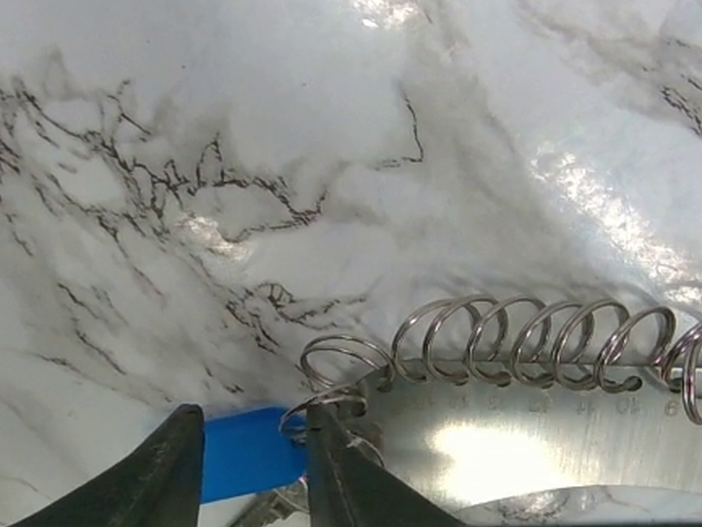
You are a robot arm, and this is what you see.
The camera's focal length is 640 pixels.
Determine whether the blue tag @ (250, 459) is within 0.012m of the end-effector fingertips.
no

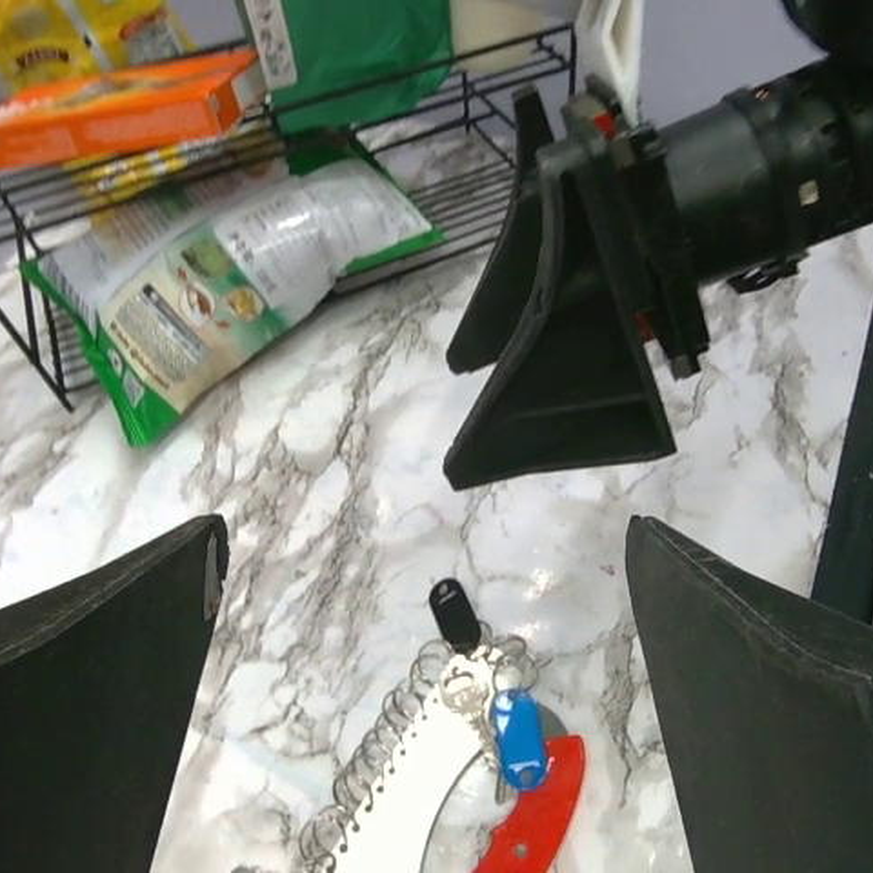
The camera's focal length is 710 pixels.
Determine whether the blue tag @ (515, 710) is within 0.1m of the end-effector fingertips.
no

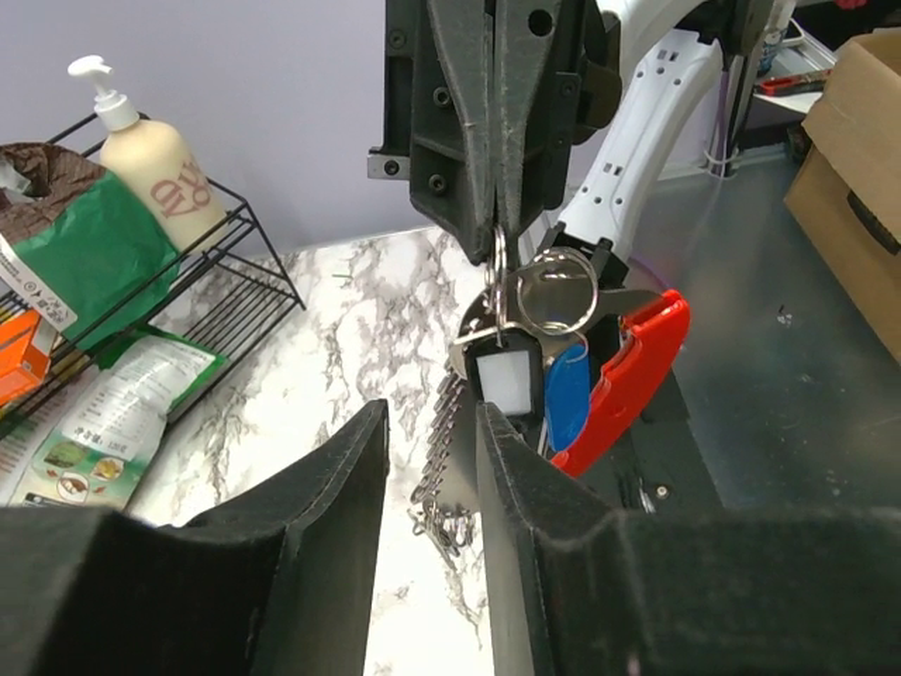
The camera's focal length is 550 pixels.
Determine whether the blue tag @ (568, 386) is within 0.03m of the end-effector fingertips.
no

